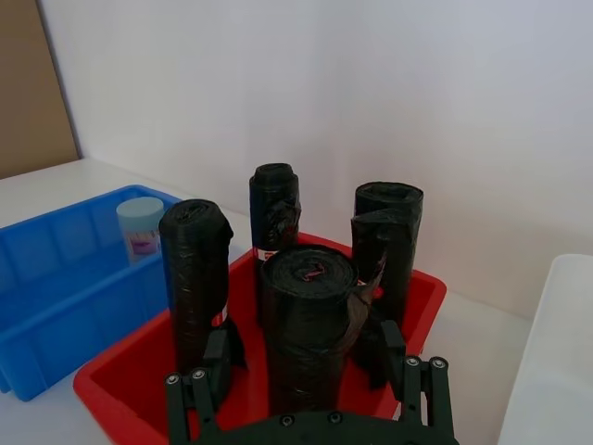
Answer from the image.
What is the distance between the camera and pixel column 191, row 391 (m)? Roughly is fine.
around 0.14 meters
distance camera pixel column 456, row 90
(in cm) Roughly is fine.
around 34 centimeters
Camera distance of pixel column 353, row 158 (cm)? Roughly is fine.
around 43 centimeters
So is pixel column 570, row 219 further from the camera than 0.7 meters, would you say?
no
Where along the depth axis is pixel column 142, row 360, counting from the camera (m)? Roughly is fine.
around 0.26 meters
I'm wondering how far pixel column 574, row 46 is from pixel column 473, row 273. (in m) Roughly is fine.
around 0.23 meters
